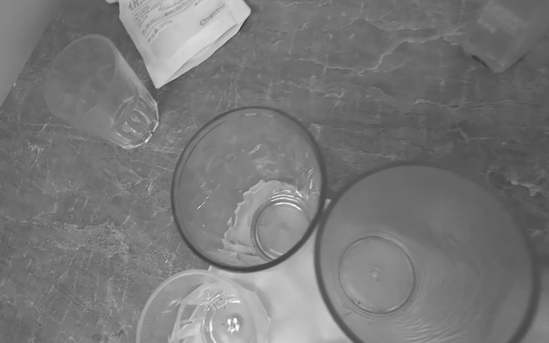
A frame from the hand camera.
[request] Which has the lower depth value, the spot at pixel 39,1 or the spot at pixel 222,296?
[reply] the spot at pixel 222,296
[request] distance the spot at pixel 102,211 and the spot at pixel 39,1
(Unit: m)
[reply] approx. 0.392 m
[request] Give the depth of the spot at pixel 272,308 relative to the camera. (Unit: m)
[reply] approx. 0.269 m
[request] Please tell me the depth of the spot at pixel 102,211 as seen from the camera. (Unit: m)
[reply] approx. 0.334 m
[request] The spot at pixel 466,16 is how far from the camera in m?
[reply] approx. 0.326 m
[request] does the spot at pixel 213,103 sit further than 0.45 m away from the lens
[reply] no
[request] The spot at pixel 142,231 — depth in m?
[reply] approx. 0.317 m
